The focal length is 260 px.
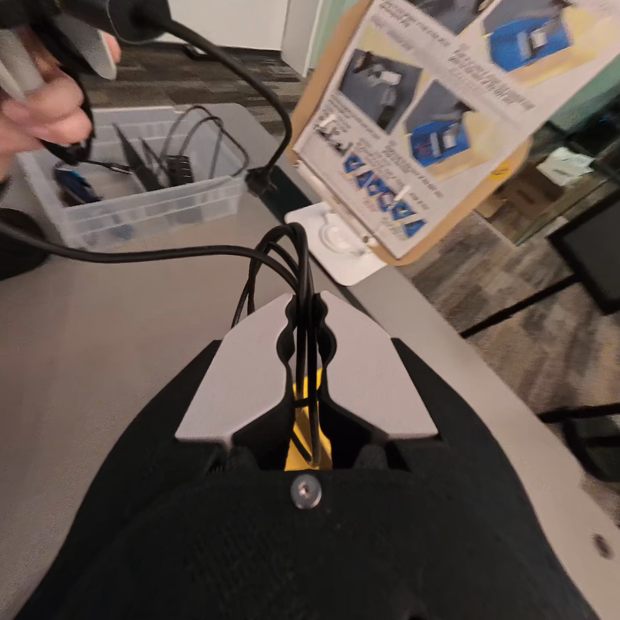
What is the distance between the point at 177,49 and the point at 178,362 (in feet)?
10.516

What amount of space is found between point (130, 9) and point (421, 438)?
0.187m

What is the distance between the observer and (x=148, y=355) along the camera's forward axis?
0.375 m

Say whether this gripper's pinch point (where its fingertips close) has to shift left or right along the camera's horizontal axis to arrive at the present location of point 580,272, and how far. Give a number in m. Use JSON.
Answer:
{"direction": "right", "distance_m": 0.689}

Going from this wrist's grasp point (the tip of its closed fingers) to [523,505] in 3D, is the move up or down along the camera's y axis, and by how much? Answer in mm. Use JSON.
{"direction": "down", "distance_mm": 46}

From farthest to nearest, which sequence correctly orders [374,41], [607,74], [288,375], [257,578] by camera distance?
[607,74]
[374,41]
[288,375]
[257,578]

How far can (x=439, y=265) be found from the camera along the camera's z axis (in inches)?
73.47

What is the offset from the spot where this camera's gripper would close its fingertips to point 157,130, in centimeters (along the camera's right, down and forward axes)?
(-30.1, -34.8, 37.0)

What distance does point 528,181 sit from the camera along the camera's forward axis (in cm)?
257.1

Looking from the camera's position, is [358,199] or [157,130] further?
[157,130]

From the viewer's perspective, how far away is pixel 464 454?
60 mm

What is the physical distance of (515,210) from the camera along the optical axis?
8.887ft

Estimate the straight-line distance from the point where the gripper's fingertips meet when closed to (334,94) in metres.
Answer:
0.431

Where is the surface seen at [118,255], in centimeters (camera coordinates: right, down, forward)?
(-10.7, -3.0, 14.6)

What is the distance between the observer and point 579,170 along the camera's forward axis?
239.1 cm

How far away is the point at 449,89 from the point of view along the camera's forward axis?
33.1cm

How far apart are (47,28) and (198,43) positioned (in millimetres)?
113

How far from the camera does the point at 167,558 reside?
1.66 inches

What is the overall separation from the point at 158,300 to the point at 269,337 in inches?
15.58

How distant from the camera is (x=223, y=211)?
0.530 metres

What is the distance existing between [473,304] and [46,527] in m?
2.051

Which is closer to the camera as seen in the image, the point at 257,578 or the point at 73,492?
the point at 257,578

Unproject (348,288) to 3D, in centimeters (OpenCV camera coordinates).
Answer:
(8.1, -4.5, 55.0)

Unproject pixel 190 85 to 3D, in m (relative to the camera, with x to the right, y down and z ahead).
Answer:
(-0.960, -1.795, 2.082)

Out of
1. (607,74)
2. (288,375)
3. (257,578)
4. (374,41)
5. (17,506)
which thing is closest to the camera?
(257,578)

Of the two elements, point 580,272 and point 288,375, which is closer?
point 288,375

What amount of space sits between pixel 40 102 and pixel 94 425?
1.075 ft
